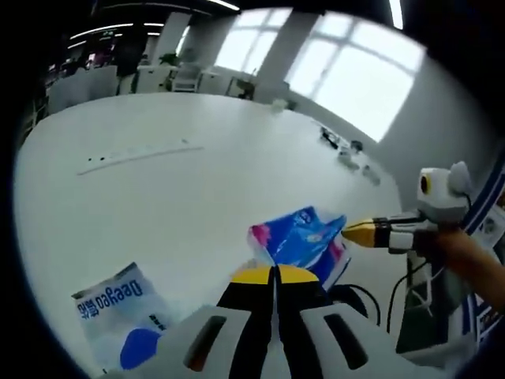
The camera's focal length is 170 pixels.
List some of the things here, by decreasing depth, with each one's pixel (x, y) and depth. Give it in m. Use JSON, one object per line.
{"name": "white chair", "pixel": [186, 79], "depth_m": 2.038}
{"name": "black small object", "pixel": [357, 145], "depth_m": 1.266}
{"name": "black small object", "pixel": [333, 140], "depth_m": 1.010}

